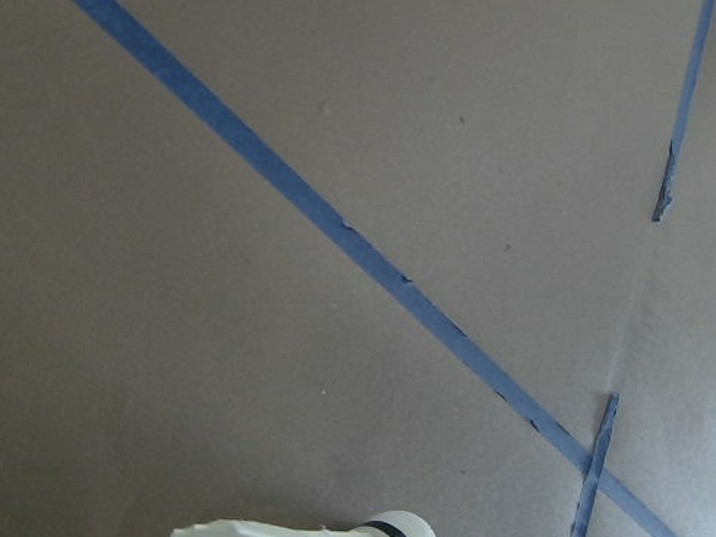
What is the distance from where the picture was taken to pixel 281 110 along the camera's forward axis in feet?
0.77

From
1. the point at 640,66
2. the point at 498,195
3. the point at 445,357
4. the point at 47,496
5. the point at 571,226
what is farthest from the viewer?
the point at 640,66

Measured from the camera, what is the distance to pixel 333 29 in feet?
0.84

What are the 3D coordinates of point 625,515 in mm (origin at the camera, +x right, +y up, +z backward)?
(126, -117, -324)

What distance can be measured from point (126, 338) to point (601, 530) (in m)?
0.23

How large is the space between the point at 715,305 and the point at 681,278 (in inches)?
1.67

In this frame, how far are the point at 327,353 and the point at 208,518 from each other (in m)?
0.06

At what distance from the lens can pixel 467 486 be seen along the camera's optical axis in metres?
0.26

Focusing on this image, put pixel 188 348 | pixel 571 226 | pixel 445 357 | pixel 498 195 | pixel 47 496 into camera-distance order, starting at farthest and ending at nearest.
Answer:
1. pixel 571 226
2. pixel 498 195
3. pixel 445 357
4. pixel 188 348
5. pixel 47 496

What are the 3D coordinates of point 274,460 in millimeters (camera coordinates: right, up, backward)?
(-25, -58, -209)

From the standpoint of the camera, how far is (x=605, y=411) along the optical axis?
328 millimetres

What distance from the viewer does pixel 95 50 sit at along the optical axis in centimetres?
19.5

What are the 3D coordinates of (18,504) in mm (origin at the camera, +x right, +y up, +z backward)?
(-81, -56, -162)

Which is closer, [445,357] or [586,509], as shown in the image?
[445,357]

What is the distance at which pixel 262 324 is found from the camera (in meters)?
0.21

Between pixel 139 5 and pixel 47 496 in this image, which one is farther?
pixel 139 5

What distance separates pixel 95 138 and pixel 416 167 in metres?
0.12

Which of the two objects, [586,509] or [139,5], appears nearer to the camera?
[139,5]

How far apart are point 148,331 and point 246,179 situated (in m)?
0.06

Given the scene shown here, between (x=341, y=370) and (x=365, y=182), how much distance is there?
0.07m

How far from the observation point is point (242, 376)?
0.677 ft

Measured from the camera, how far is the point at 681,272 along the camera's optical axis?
1.322 ft

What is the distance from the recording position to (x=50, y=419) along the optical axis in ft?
0.56
